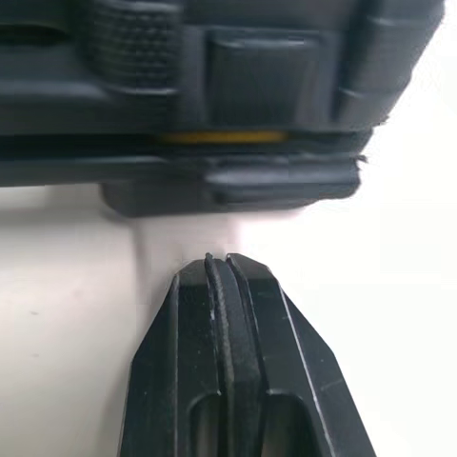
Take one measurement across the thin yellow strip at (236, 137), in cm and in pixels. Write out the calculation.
Physical span ≈ 2.4 cm
Edge pixels: (162, 139), (286, 136)
Span in the image = √((286 - 162)² + (139 - 136)²) = 124 px
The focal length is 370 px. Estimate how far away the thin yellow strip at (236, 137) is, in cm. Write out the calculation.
Distance from the camera = focal length × physical span / span in the image = 370 × 2.4 / 124 = 7.2 cm
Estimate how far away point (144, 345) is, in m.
0.065
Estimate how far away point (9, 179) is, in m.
0.067
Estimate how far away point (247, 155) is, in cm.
7.4
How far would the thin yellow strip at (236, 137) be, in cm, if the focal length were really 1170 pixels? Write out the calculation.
Distance from the camera = focal length × physical span / span in the image = 1170 × 2.4 / 124 = 22.6 cm
